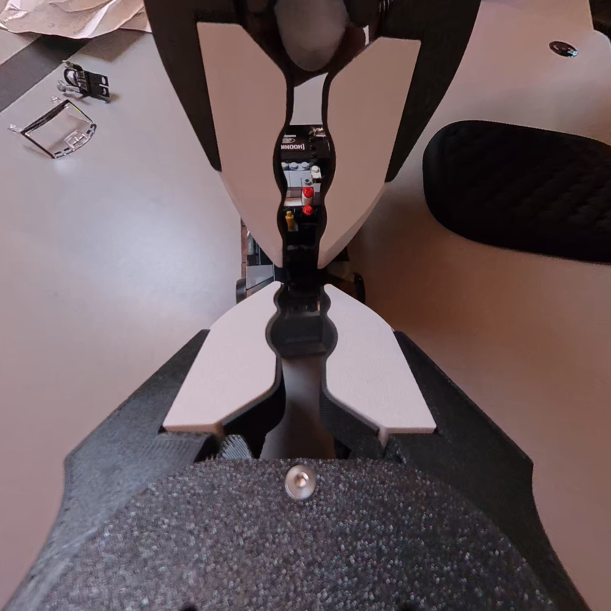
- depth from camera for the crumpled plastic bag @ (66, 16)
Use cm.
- roughly 26.3 cm
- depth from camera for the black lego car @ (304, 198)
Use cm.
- roughly 17.7 cm
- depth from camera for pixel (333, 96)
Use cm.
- roughly 8.6 cm
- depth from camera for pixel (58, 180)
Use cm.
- roughly 20.2 cm
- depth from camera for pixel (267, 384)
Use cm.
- roughly 7.3 cm
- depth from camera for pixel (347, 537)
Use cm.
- roughly 4.2 cm
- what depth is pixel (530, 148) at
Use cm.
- roughly 22.1 cm
